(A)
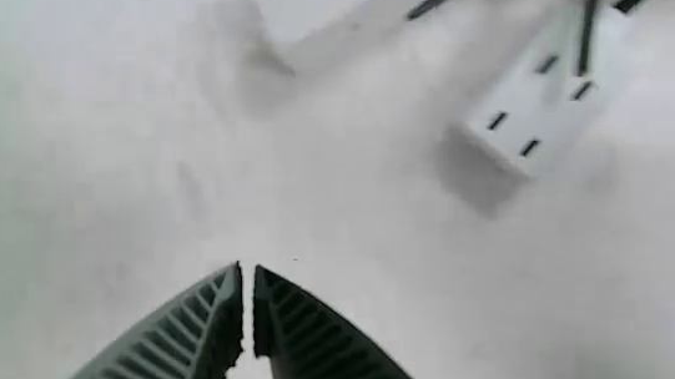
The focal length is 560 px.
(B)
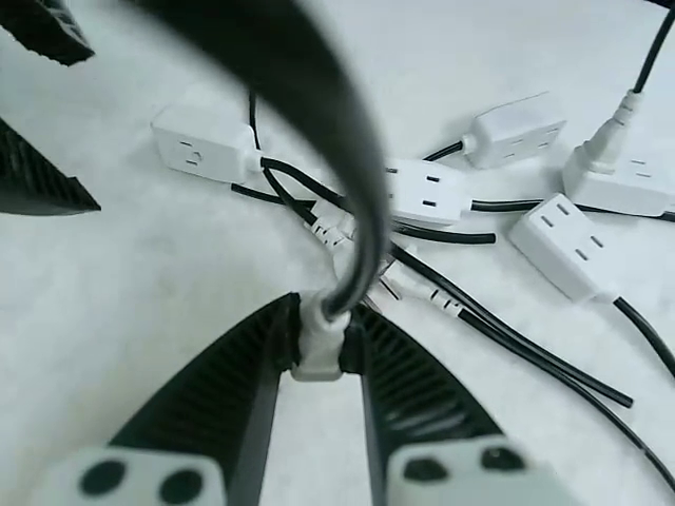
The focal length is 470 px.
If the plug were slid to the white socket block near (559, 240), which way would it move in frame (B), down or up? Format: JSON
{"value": "down"}
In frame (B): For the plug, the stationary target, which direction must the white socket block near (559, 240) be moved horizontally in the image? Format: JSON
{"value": "left"}
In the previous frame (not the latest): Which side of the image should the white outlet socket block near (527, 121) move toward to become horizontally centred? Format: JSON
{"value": "left"}
